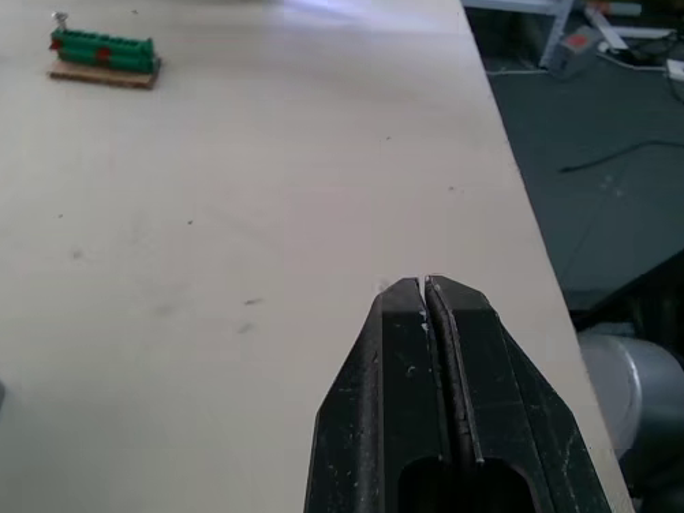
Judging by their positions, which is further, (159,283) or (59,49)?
(59,49)

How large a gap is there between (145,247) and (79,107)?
0.096 metres

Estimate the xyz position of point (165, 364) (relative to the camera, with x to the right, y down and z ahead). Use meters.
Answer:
(-0.058, 0.036, 0.182)

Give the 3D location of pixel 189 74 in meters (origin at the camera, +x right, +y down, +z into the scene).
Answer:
(-0.080, -0.095, 0.285)

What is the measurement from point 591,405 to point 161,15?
0.997 ft

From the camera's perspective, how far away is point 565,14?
1515 mm

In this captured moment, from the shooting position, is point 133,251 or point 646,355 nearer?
point 133,251

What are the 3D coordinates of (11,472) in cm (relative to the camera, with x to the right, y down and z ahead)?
(-9.4, 6.1, 15.7)

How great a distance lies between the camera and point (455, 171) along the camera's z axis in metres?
0.256

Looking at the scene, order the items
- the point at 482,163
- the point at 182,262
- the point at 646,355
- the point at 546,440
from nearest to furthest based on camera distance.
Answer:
1. the point at 546,440
2. the point at 182,262
3. the point at 482,163
4. the point at 646,355

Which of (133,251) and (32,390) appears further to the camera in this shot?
(133,251)

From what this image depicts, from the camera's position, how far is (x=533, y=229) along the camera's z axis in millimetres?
235

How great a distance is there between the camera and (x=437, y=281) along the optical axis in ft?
0.289

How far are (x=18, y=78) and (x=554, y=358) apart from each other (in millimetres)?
278

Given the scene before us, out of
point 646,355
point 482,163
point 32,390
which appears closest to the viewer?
point 32,390

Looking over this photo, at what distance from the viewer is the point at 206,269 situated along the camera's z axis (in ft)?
0.679

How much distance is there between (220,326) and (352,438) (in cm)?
13.7

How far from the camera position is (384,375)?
67mm

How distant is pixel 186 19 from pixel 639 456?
37.3cm

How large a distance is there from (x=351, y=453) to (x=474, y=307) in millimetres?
29

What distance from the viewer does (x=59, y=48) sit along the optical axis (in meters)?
0.268

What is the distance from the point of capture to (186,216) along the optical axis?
223mm

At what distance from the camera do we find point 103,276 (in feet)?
0.661
